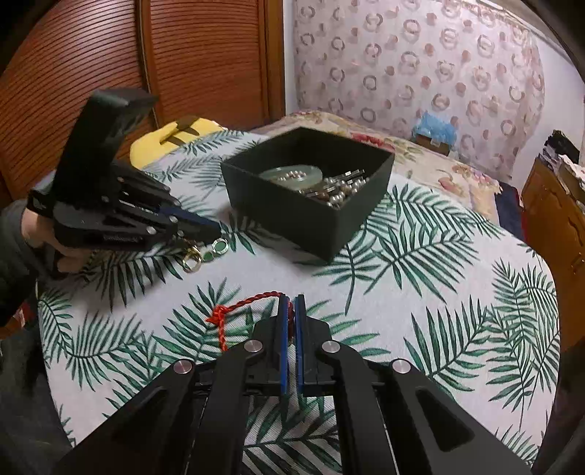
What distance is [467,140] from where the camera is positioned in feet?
4.214

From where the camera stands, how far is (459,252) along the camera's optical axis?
18.4 centimetres

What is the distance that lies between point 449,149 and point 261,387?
6.443 ft

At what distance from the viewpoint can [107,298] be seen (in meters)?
0.161

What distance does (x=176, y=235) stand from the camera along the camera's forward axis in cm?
17.1

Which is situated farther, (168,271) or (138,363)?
(168,271)

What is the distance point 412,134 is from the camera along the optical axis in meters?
1.544

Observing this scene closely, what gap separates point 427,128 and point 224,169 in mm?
1924

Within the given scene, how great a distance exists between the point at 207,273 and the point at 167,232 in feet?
0.160

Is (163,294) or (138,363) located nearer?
(138,363)

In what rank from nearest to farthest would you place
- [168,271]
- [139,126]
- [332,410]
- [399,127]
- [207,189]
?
[332,410] → [168,271] → [207,189] → [139,126] → [399,127]

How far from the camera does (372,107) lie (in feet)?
5.397

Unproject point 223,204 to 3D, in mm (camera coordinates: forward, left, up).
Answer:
(245, 76, 48)

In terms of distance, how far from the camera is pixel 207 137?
40.9cm

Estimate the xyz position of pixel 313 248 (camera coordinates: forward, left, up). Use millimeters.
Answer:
(186, -18, -1)

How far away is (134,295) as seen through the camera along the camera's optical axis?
0.165 m

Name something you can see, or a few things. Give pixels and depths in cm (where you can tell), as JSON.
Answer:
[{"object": "red cord bracelet", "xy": [221, 314]}, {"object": "black open box", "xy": [310, 219], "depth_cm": 16.4}]

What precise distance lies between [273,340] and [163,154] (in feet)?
2.259
